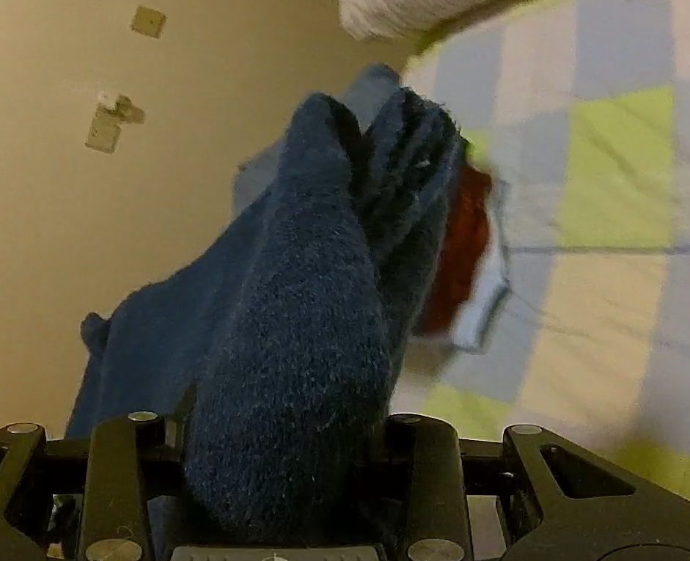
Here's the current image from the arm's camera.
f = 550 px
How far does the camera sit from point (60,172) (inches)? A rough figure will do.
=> About 53 in.
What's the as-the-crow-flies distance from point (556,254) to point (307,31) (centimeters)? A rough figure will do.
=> Estimated: 142 cm.
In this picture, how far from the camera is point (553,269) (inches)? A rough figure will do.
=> Around 21 in.
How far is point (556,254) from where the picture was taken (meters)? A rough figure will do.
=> Maybe 0.53 m.
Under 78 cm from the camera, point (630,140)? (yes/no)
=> Yes.
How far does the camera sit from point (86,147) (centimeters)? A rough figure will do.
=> 138 cm, roughly.
